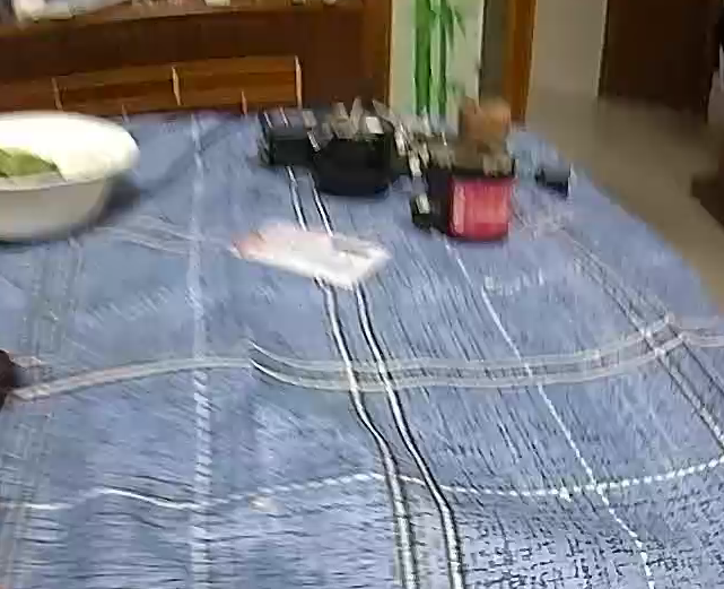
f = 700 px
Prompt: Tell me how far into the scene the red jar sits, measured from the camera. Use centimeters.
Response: About 43.8 centimeters.

